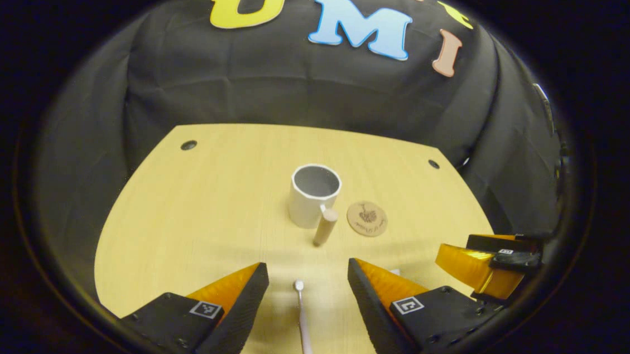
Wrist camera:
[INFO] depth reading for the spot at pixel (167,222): 263 millimeters
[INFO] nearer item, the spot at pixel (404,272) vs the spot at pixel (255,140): the spot at pixel (404,272)
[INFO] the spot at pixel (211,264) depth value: 228 millimeters
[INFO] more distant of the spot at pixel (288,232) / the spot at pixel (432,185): the spot at pixel (432,185)
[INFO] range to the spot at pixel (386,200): 409 millimeters
